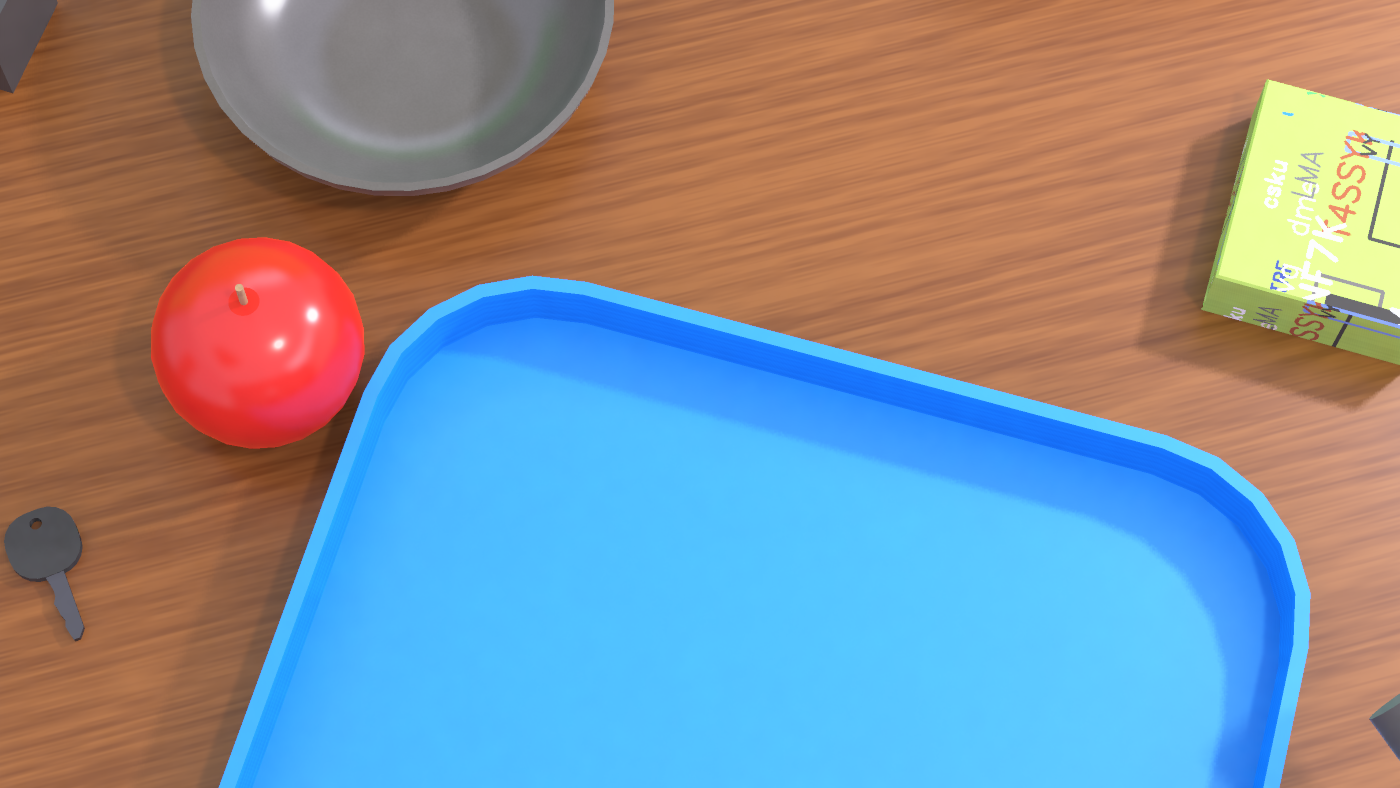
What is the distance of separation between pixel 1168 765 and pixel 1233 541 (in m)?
0.079

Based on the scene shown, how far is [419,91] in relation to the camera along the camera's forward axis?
93.2 cm

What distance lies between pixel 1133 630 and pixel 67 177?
38.9 cm

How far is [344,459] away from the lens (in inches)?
33.65

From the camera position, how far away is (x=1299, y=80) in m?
0.941

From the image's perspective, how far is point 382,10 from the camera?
0.944m

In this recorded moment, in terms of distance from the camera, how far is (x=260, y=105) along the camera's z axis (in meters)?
0.915

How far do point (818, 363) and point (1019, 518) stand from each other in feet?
0.269

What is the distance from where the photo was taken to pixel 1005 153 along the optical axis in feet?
3.047

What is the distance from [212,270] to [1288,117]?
35.9 centimetres

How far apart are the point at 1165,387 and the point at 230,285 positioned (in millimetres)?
307

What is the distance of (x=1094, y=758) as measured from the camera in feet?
2.762

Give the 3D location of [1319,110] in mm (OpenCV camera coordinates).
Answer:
(208, -95, 906)

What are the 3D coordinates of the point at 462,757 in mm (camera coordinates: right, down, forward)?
(-74, 113, 840)

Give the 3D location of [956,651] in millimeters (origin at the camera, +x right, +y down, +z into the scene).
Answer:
(81, 81, 855)

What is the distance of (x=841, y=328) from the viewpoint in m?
0.902

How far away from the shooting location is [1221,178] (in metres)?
0.926

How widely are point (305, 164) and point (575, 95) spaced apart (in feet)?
0.304
